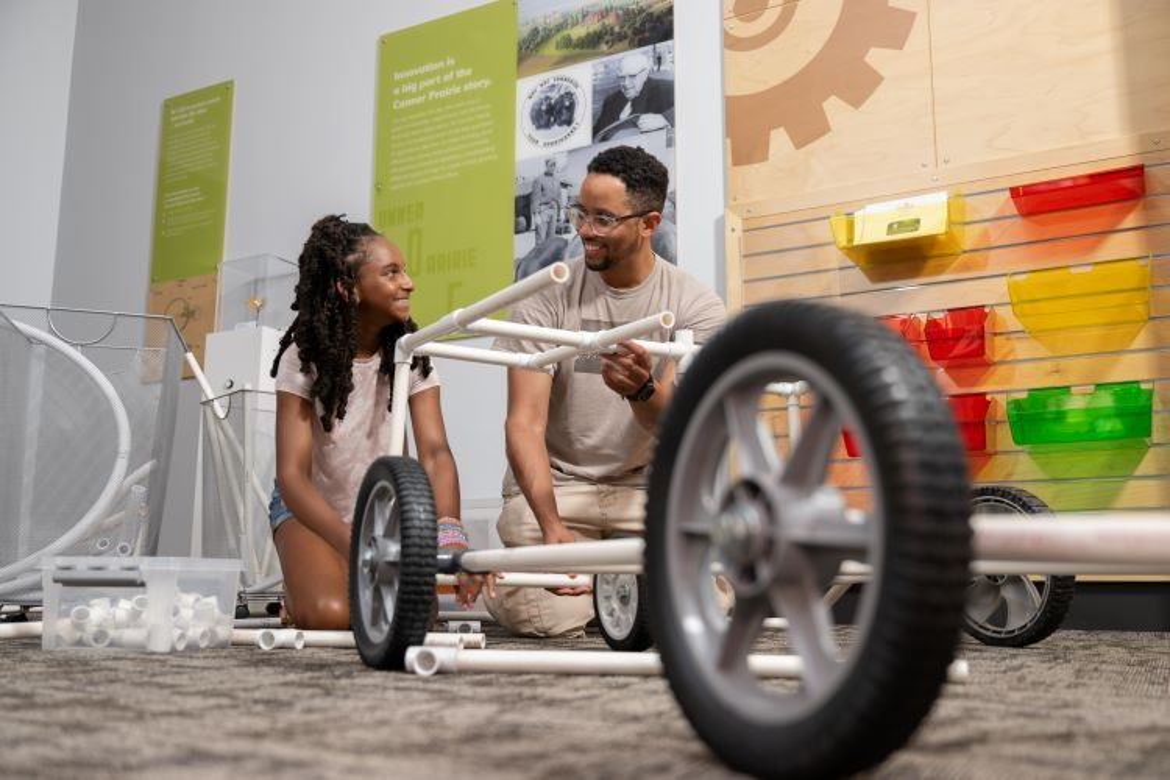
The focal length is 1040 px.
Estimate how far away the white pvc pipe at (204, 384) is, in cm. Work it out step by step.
Edges: (184, 353), (224, 419)
Actual span ≈ 18.2 cm
Apparent span = √((224 − 184)² + (419 − 353)²) = 77 px
Depth = focal length × actual span / apparent span = 1040 × 18.2 / 77 = 245.8 cm
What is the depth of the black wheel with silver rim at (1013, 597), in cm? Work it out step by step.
Edges: (1020, 487), (1020, 648)
Actual span ≈ 27.4 cm
Apparent span = 648 − 487 = 161 px
Depth = focal length × actual span / apparent span = 1040 × 27.4 / 161 = 177.0 cm
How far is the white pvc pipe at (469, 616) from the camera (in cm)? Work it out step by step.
Edges: (437, 617), (494, 619)
Actual span ≈ 13.1 cm
Apparent span = √((494 − 437)² + (619 − 617)²) = 57 px
Depth = focal length × actual span / apparent span = 1040 × 13.1 / 57 = 239.0 cm
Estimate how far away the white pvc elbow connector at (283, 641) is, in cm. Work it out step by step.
Edges: (254, 640), (305, 639)
Actual span ≈ 7.7 cm
Apparent span = √((305 − 254)² + (640 − 639)²) = 51 px
Depth = focal length × actual span / apparent span = 1040 × 7.7 / 51 = 157.0 cm
